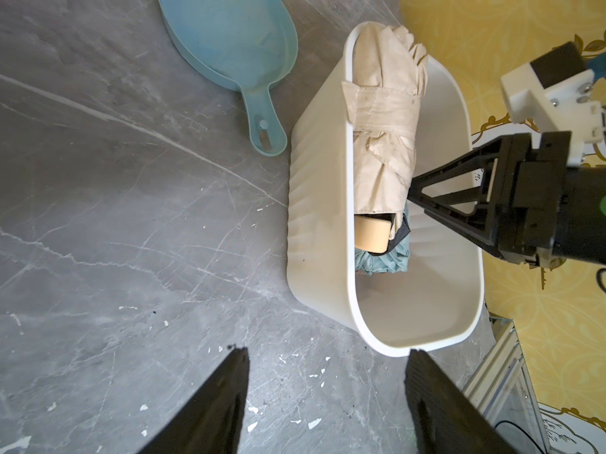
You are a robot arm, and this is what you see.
(1) you're the gripper. is the storage box near <316, 197> less than 70 millimetres from your fingertips? Yes or no?
Solution: No.
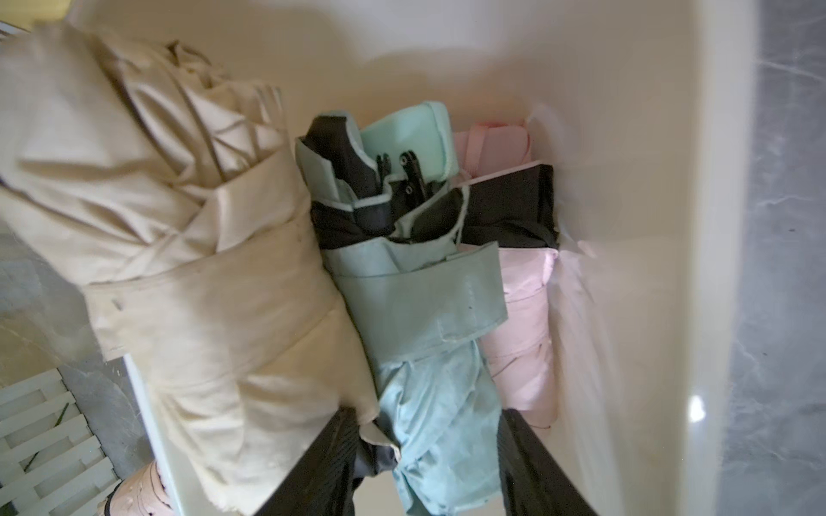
(2) you're the gripper. is the teal umbrella near <419, 303> less than 90 millimetres from your fingertips? Yes or no?
Solution: Yes.
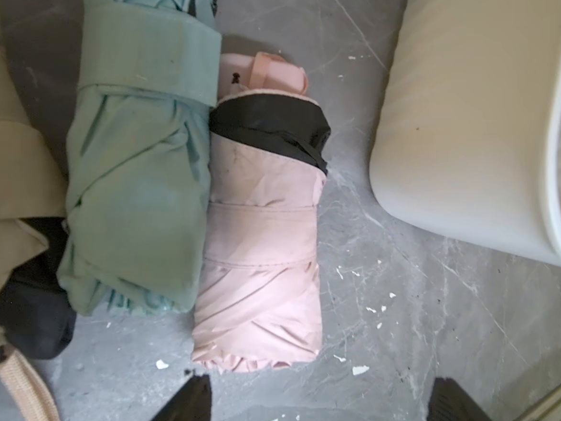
(3) you're the gripper. is the pink umbrella near <262, 253> less than 100 millimetres from your fingertips? Yes or no?
Solution: Yes.
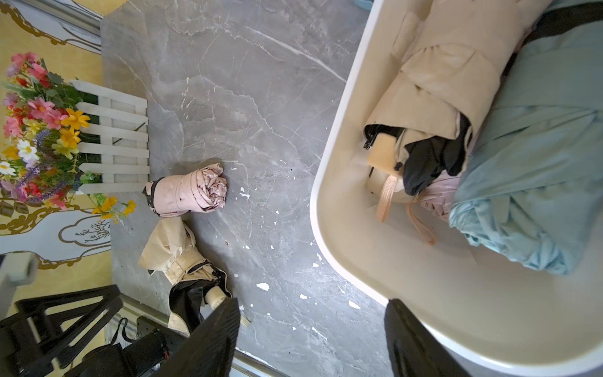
(4) you're the gripper. is the beige folded umbrella near <440, 82> less than 300 millimetres from your fingertips? Yes or no?
Solution: Yes.
